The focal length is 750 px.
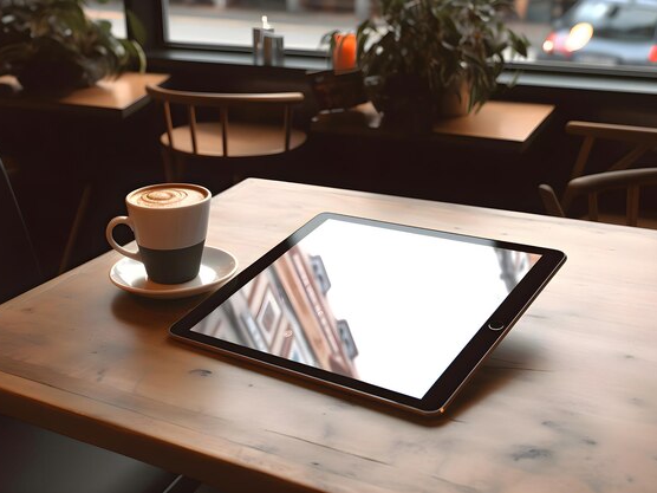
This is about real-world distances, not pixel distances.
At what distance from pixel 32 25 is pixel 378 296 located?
2.36 meters

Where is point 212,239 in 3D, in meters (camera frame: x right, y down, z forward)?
(-0.18, -0.01, 1.16)

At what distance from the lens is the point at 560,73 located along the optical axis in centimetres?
286

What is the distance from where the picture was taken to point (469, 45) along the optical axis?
2301mm

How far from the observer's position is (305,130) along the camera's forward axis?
301 centimetres

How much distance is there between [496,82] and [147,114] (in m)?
1.53

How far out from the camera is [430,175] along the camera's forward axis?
286cm

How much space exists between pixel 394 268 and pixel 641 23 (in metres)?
2.20

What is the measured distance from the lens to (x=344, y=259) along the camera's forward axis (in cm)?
102

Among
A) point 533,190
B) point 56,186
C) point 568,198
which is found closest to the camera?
point 568,198

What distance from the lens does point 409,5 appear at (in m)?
2.24

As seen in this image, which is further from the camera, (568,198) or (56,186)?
(56,186)

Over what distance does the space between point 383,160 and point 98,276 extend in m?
1.88

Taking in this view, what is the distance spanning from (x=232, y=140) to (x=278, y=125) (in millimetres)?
320

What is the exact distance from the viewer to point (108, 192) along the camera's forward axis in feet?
10.9

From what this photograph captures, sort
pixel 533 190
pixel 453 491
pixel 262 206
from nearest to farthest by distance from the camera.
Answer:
1. pixel 453 491
2. pixel 262 206
3. pixel 533 190

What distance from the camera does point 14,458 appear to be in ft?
3.79

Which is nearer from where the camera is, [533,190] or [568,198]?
[568,198]

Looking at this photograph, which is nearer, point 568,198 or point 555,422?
point 555,422

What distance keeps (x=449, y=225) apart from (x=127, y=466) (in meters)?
0.63

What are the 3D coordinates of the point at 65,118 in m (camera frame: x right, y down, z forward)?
(-1.05, -0.51, 2.97)

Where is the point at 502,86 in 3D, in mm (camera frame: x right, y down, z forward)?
(618, -566, 2669)

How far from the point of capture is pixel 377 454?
2.25ft
